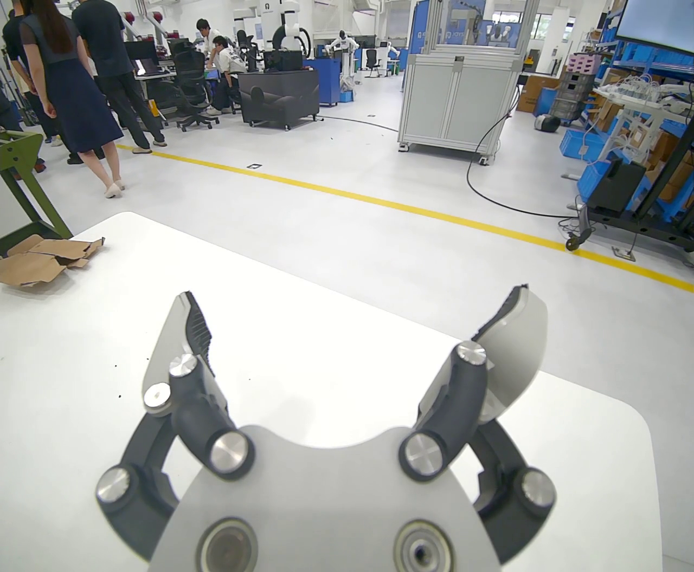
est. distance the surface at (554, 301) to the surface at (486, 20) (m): 2.63
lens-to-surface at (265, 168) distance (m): 2.36
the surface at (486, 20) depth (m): 2.12
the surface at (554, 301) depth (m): 1.17
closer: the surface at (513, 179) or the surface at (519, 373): surface at (519, 373)
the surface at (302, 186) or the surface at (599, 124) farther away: surface at (599, 124)
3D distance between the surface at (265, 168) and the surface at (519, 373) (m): 2.60
